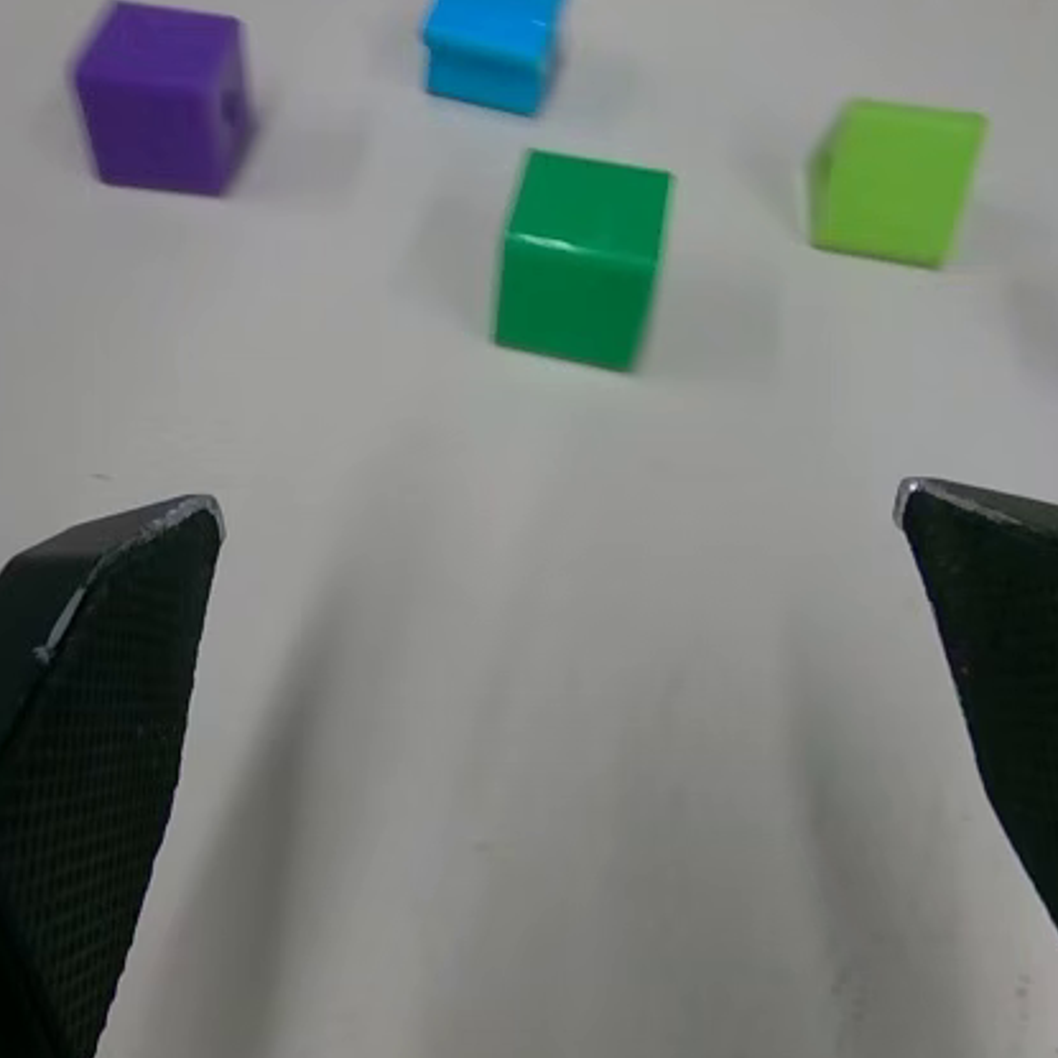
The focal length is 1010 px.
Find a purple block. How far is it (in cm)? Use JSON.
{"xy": [161, 82], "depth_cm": 21.8}
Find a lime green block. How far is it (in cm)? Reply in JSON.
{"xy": [891, 174], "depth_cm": 22.9}
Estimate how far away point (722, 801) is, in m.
0.157
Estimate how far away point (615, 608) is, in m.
0.179
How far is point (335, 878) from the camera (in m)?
0.147
